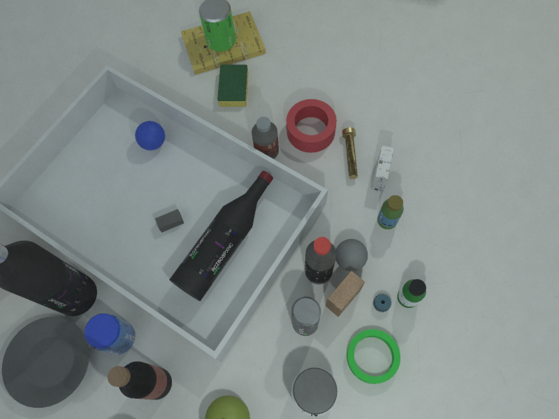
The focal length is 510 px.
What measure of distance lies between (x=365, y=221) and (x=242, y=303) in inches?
12.46

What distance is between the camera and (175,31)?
1.31 meters

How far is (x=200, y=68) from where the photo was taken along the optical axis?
48.79 inches

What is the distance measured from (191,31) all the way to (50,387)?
88.0cm

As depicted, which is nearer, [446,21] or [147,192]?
[147,192]

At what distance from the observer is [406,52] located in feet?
4.12

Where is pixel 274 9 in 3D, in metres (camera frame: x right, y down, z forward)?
(-0.012, -0.522, 1.320)

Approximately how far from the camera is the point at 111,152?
117.7 centimetres

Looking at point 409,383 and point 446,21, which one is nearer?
point 409,383

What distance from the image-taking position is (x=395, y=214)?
1015 millimetres

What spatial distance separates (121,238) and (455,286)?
71.2 centimetres

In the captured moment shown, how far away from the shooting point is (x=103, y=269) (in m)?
1.07

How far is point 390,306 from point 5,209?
81.5 centimetres

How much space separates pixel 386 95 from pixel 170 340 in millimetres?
743

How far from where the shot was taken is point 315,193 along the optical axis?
1.07m

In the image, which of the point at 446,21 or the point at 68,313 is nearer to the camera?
the point at 68,313

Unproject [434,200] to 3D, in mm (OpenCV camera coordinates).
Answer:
(340, -19, 1107)

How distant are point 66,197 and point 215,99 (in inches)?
16.20

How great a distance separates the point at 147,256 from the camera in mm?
1081

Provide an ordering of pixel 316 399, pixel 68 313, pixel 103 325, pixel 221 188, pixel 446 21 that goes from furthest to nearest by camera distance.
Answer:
pixel 446 21
pixel 221 188
pixel 68 313
pixel 103 325
pixel 316 399

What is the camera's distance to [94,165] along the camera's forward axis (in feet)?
3.83

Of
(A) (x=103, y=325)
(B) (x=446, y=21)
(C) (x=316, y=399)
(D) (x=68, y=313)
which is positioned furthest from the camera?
(B) (x=446, y=21)

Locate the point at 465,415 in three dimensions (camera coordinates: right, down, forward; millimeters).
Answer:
(347, 386, 947)
